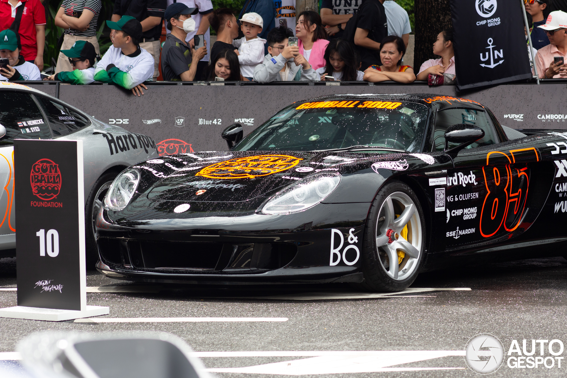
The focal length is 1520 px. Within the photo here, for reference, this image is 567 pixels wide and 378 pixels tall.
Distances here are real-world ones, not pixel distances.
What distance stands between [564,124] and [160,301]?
8.67m

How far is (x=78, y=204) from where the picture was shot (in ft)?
26.5

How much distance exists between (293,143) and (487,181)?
4.77 ft

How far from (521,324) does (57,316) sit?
2.39 meters

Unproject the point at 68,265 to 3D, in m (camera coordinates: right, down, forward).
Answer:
(-1.15, 0.41, 8.13)

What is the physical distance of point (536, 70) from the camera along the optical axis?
16609 mm

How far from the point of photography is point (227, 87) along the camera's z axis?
673 inches

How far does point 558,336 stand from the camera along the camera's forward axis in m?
7.09

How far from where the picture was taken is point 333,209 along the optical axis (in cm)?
878

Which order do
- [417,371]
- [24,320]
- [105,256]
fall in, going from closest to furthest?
[417,371]
[24,320]
[105,256]

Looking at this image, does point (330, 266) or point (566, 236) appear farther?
point (566, 236)

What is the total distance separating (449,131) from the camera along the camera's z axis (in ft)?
33.3

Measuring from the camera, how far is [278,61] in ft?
55.1

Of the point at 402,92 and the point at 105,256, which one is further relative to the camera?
the point at 402,92

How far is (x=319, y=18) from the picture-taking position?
19250 mm

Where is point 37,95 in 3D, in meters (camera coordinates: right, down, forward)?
(-1.87, -0.71, 11.62)

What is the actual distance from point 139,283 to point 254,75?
7.22m

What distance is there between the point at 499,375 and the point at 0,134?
4942 millimetres

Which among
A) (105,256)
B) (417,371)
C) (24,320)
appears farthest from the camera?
(105,256)

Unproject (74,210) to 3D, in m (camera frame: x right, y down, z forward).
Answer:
(-1.11, 0.11, 8.10)

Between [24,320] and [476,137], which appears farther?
[476,137]

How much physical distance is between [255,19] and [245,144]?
283 inches

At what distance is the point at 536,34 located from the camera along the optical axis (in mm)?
19797
